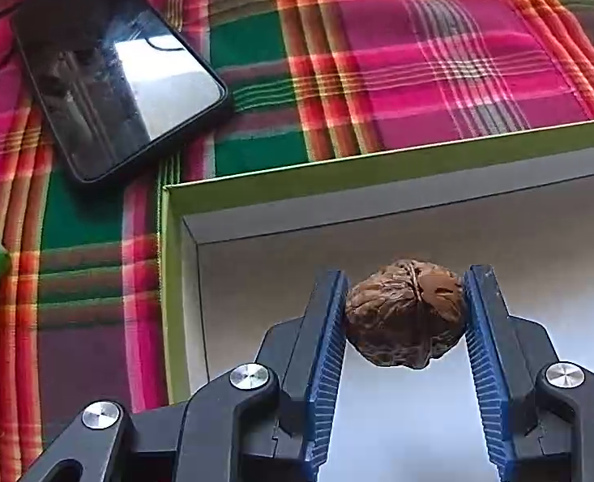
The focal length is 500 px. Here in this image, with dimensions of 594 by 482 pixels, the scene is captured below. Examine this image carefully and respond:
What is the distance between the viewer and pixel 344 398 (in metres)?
0.145

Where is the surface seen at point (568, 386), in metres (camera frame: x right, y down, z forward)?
(0.042, 0.025, 0.070)

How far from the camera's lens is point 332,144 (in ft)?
0.622

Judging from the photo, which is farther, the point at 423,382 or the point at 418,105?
the point at 418,105

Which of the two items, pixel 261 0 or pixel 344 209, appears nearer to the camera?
pixel 344 209

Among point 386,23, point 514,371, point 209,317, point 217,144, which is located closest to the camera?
point 514,371

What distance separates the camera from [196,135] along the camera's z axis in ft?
0.643

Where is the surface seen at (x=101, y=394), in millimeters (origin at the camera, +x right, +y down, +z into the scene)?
(-66, 52, 152)

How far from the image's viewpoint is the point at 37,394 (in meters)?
0.153

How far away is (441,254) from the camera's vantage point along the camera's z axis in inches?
6.40

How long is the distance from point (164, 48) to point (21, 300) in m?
0.126

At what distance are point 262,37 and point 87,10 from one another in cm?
10.4

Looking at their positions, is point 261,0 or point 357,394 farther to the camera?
point 261,0

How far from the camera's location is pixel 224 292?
16.4 cm

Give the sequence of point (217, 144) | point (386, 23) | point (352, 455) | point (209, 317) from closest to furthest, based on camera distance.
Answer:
point (352, 455) → point (209, 317) → point (217, 144) → point (386, 23)

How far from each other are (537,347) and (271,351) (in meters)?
0.049

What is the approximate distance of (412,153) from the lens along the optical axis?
0.471ft

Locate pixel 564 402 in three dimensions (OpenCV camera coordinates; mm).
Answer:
(40, 27, 68)

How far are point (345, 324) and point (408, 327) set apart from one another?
1.5 cm

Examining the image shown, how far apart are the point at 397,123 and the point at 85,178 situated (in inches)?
4.96

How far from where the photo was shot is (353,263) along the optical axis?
0.164 m

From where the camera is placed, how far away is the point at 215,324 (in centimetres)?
15.9

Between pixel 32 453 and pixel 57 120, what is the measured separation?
0.134 meters
